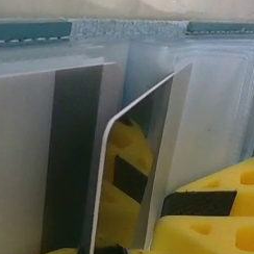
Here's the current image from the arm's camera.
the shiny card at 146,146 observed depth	10.5cm.
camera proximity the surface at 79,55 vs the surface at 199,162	The surface at 79,55.
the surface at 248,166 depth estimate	13.8cm.
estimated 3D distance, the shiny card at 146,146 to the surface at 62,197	2.5cm.
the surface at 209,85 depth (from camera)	12.4cm.
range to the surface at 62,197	9.4cm.
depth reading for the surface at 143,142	10.3cm.
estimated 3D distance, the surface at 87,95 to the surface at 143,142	2.1cm.
